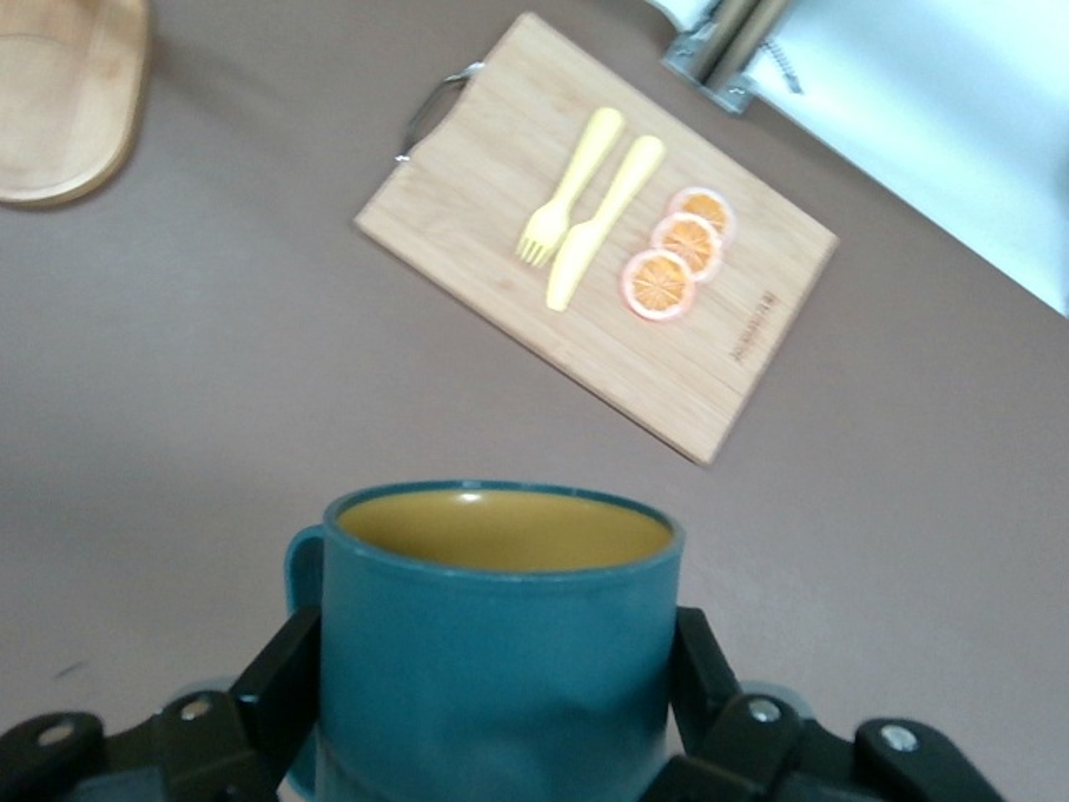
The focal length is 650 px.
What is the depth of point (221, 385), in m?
0.461
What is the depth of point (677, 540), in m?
0.132
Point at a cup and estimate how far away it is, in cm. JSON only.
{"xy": [498, 614], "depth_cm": 10.6}
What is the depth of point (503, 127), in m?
0.516
